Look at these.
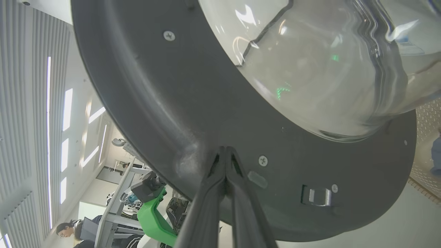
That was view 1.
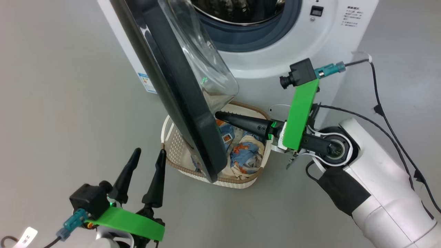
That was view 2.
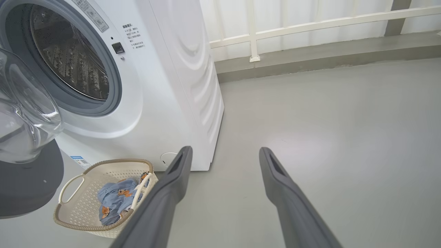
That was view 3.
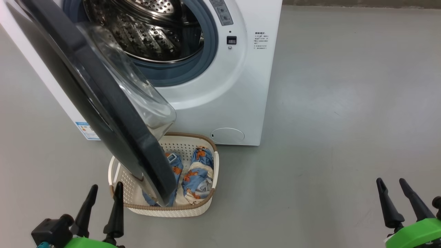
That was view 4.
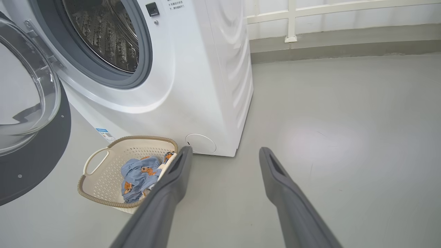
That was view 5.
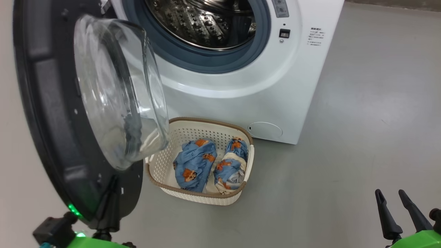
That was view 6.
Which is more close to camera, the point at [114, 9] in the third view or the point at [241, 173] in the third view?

The closer one is the point at [114, 9] in the third view.

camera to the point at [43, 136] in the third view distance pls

Roughly 35.4 centimeters from the viewpoint.

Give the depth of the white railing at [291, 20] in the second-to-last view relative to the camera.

Estimated at 97.5 centimeters.

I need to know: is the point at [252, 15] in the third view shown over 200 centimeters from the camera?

no

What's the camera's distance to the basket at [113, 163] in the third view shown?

Approximately 60.0 centimeters.

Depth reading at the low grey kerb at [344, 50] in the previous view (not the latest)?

I'd say 90.0 centimeters.

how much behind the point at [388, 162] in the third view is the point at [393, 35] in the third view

It's 52.7 centimeters deeper.

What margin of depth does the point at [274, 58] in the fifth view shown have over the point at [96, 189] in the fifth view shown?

52.3 centimeters, approximately.

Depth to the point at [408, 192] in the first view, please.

Somewhere near 39.0 centimeters.

